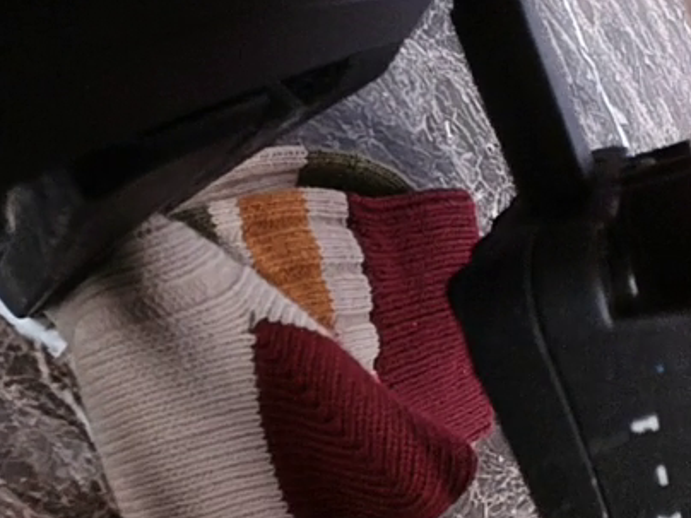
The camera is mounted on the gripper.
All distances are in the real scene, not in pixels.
Q1. From point <383, 311>, how far is point <322, 341>?
A1. about 45mm

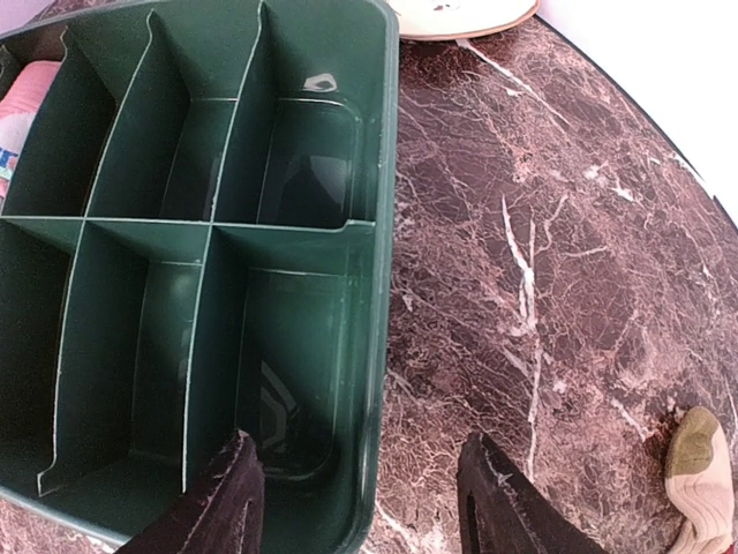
Q2. From point <344, 34>, how far is point <159, 121>?
A2. about 107mm

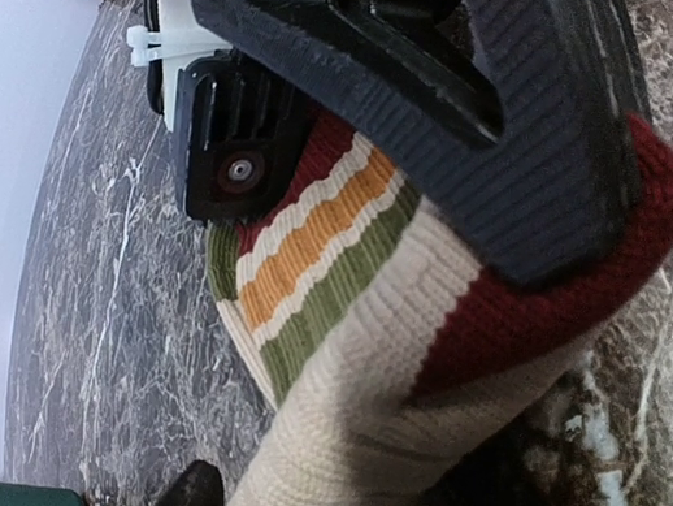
Q3. From point <305, 142>, how far is point <343, 435>?
A3. about 95mm

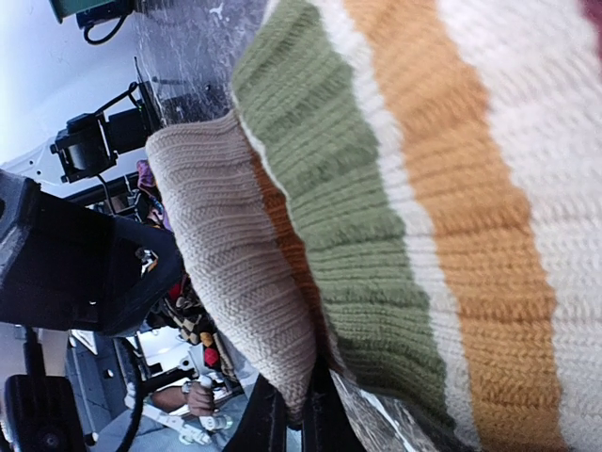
Q4. From point <395, 432>, how far is point <295, 251>?
A4. about 72mm

